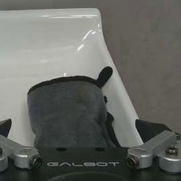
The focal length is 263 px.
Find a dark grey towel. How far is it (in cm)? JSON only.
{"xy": [68, 116], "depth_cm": 27.6}
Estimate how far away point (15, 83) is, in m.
0.38
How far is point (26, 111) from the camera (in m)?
0.34
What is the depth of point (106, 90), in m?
0.34
